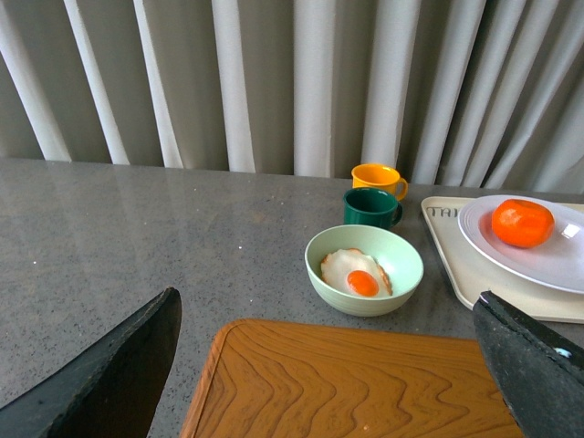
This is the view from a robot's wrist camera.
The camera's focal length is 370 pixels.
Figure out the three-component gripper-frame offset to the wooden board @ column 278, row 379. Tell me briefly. 20mm to the left, 210mm down and 132mm forward, gripper frame.
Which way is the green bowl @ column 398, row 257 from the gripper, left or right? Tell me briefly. Hmm, right.
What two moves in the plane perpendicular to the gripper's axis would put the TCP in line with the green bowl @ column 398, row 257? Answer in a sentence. The alignment correction needed for the green bowl @ column 398, row 257 in the tool frame is 119mm to the right and 182mm down.
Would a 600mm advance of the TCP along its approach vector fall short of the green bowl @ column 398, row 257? no
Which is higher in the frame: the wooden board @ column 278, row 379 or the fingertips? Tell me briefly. In the frame, the fingertips appear higher than the wooden board @ column 278, row 379.
